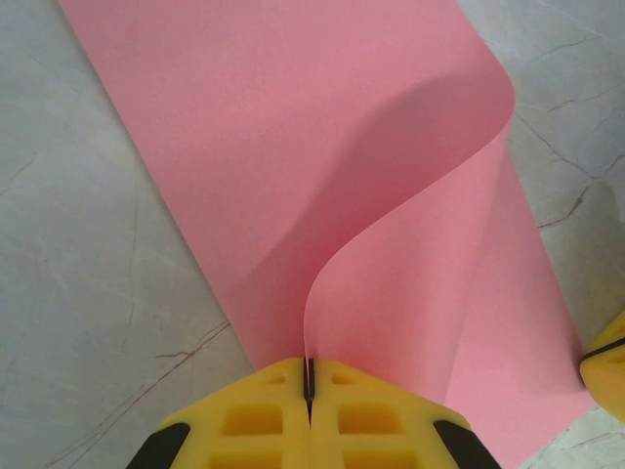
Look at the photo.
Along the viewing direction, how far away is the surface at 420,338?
106 millimetres

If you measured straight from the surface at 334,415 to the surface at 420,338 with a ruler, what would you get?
50 millimetres

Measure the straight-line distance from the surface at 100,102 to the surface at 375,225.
72 millimetres

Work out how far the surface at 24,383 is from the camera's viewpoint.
82 millimetres

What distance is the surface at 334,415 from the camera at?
64 millimetres

